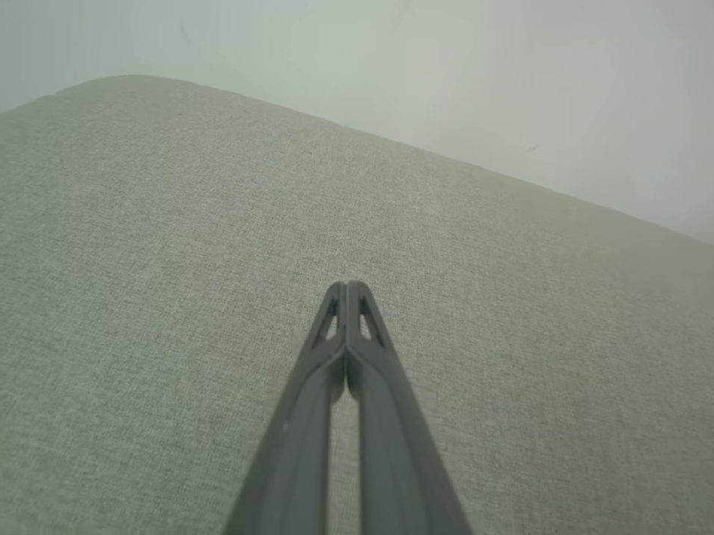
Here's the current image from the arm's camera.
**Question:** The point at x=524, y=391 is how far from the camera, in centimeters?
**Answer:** That's 19.9 cm.

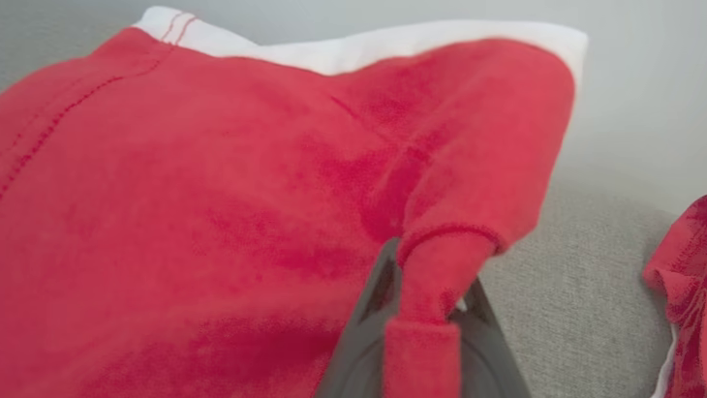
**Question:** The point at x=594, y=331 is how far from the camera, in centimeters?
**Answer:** That's 19.5 cm.

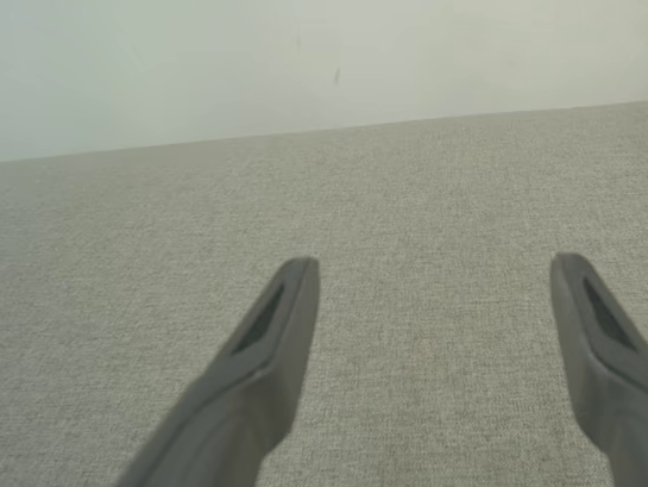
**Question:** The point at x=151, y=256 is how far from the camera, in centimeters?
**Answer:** That's 32.5 cm.

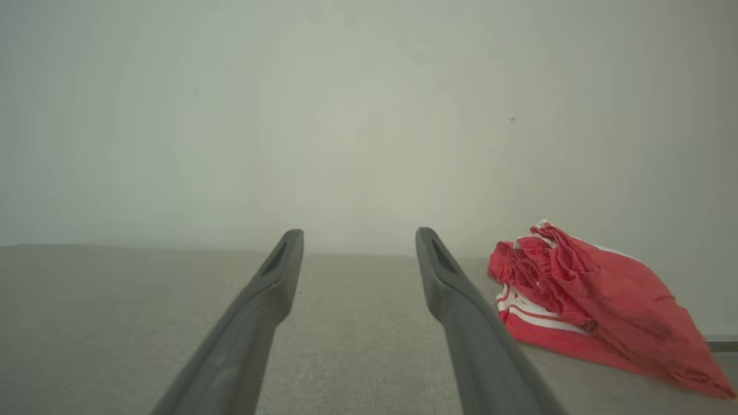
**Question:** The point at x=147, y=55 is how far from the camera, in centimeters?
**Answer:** That's 49.4 cm.

